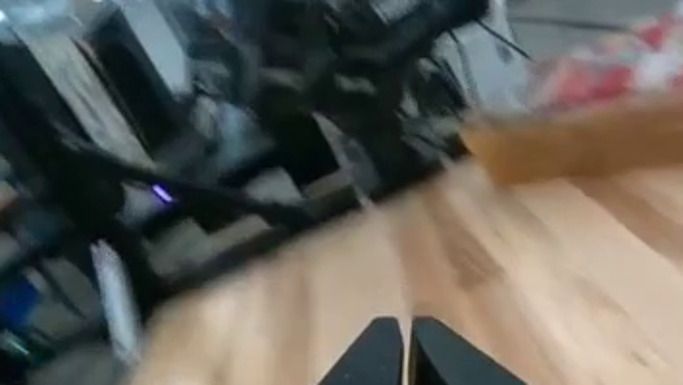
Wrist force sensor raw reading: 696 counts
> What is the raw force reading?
The wrist force sensor reads 696 counts.
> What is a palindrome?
A palindrome is a word or phrase that reads the same forwards and backwards.
> Taking depth into account, what's the distance between point [410, 249] and the point at pixel [643, 45]? Reply in plain English.
~0.295 m
> Camera-wise, point [314, 25] or point [118, 24], which is closer? Reply in plain English.
Point [314, 25], by the look of it.
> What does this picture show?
It is a blurry, tilted view of a light wooden surface with dark gripper fingers at the bottom and dark equipment behind.
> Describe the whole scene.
A pale wooden surface with a striped grain fills much of the lower and right part of the view, with two dark gripper fingertips at the bottom edge. Behind it are blurry dark equipment and cables, with a small purple light on the left. A brown edge and something red and white appear at the upper right.
